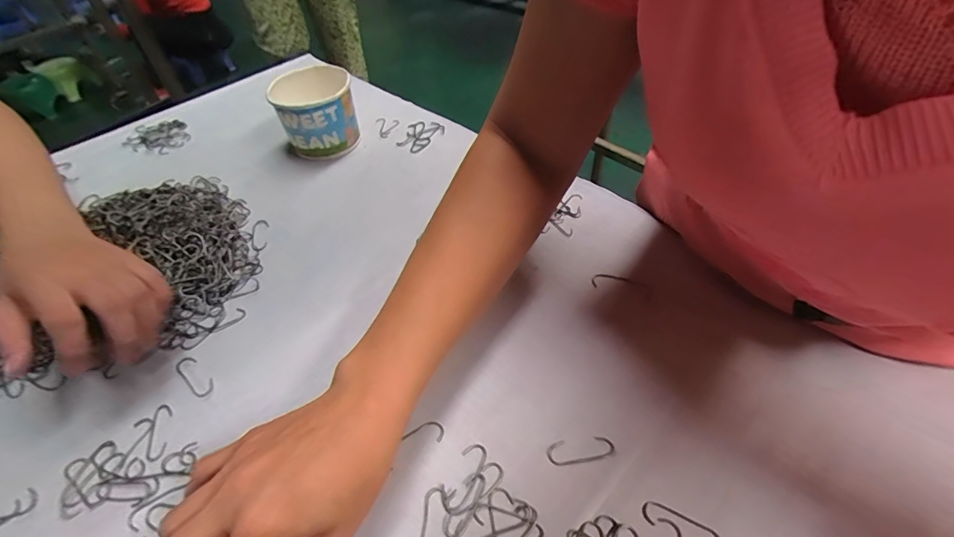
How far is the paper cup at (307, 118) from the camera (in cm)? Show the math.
Edge pixels: (318, 65), (318, 160)
Actual span: about 11.0 cm
Span in the image = 160 - 65 = 95 px
Focal length: about 460 px
Distance = focal length * actual span / span in the image = 460 * 11.0 / 95 = 53.3 cm
